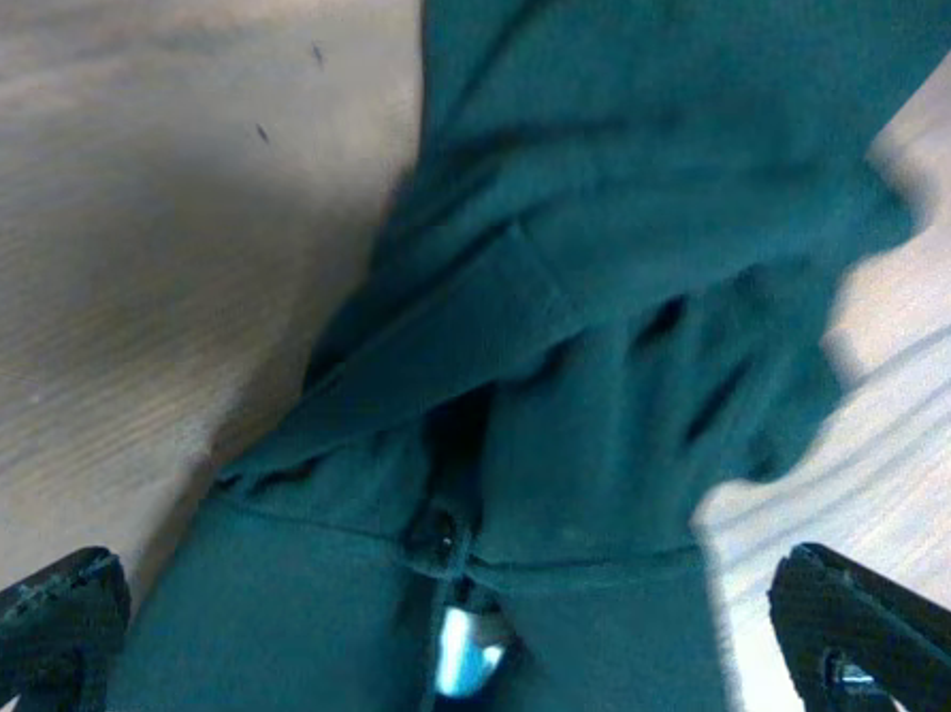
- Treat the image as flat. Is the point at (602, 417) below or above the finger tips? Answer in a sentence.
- In the image, the point at (602, 417) is above the finger tips.
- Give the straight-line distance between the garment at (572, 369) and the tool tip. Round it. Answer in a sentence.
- The gap from the gripper tips to the garment at (572, 369) is around 6 in.
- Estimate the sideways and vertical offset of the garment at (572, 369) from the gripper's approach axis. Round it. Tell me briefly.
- Go 2 in to the right and 2 in down.
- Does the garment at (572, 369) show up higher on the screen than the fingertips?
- Yes.
